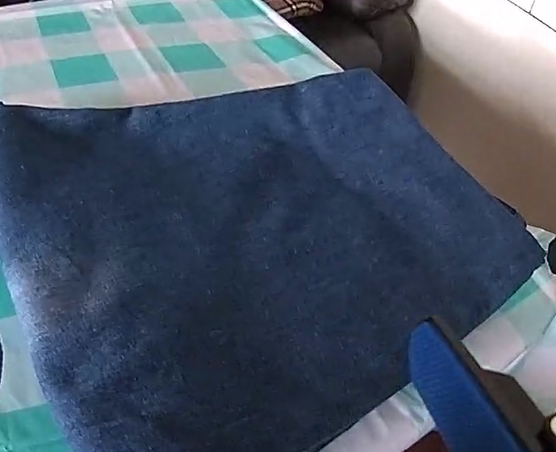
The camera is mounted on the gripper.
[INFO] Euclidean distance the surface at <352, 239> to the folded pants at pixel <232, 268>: 0.08 metres
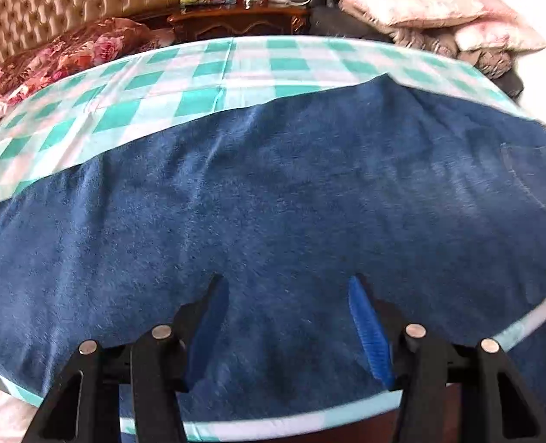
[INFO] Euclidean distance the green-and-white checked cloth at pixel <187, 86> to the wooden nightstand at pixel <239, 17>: 0.82 metres
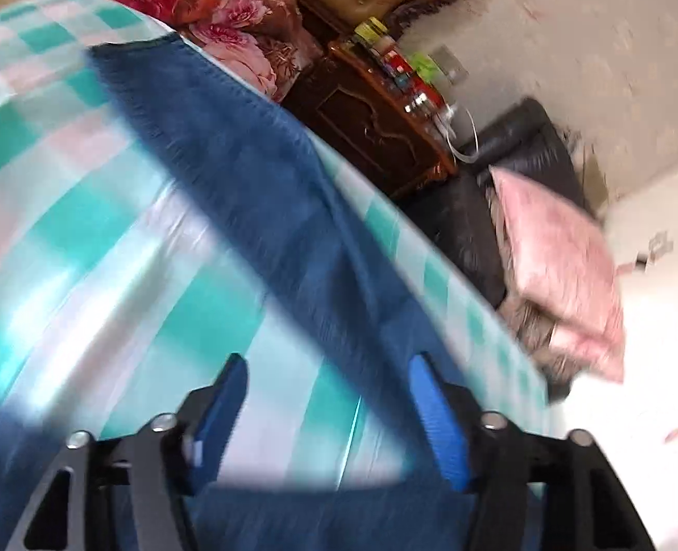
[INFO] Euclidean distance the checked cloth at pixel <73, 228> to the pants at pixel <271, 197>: 0.18 metres
